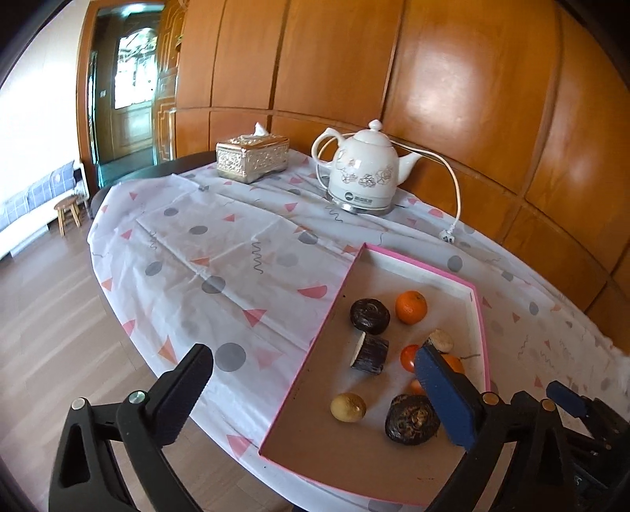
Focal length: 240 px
camera-to-surface at 462,128 distance: 15.9 in
shallow pink-rimmed tray visible: yes
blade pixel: no blade in this image
gold tissue box pixel: 252,158
lens-to-small yellowish fruit at 347,407 distance: 6.7 in
the surface at 143,258 depth from viewpoint: 11.8 in
white kettle pixel: 364,173
